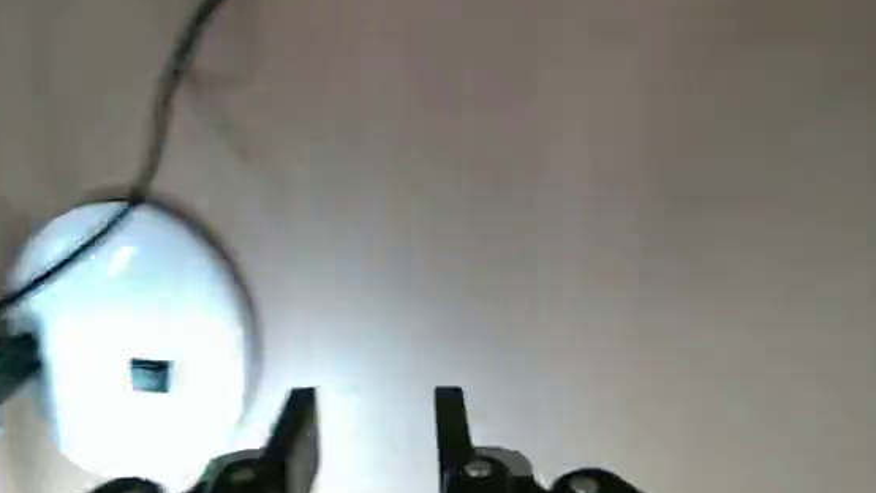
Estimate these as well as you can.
Compared with the jaws, the white mouse located at [143, 329] is off to the left.
